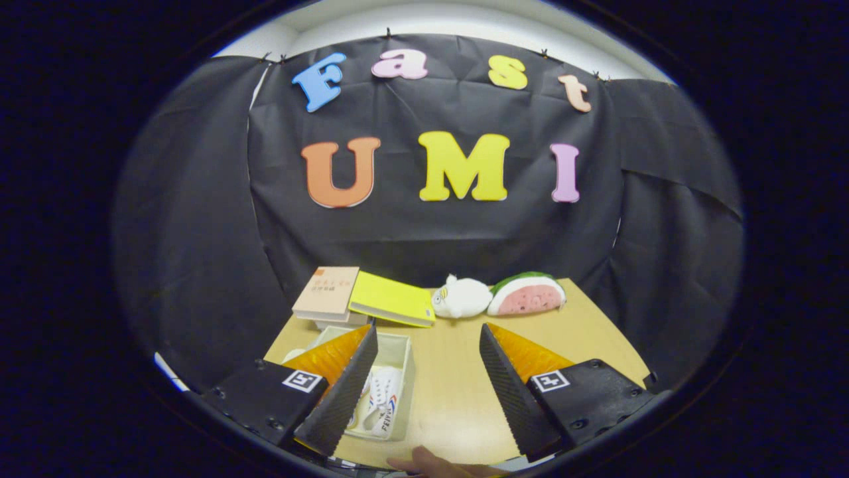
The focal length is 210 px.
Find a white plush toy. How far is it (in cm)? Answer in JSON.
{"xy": [462, 297], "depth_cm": 61.2}
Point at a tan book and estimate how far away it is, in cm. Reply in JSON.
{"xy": [326, 292], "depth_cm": 54.9}
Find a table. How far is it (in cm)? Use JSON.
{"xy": [457, 391], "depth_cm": 36.6}
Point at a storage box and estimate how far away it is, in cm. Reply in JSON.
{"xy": [404, 378], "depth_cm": 28.8}
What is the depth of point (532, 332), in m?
0.547
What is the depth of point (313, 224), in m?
0.755
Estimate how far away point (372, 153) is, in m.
0.695
